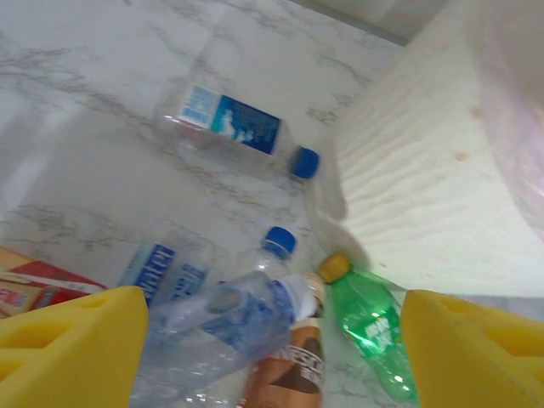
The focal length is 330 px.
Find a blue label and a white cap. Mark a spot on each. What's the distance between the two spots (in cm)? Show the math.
Blue label: at (155, 267), depth ≈ 23.9 cm
White cap: at (301, 293), depth ≈ 23.0 cm
Offset in the image plane ≈ 10.5 cm
Depth offset = 23.9 - 23.0 = 0.9 cm
Total distance = sqrt(offset in the image plane^2 + depth offset^2) = sqrt(10.5^2 + 0.9^2) = 10.5 cm
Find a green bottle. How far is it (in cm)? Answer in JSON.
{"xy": [365, 306], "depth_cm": 30.6}
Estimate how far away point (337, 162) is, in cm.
30.6
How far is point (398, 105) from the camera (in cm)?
23.1
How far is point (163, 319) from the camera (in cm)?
19.5
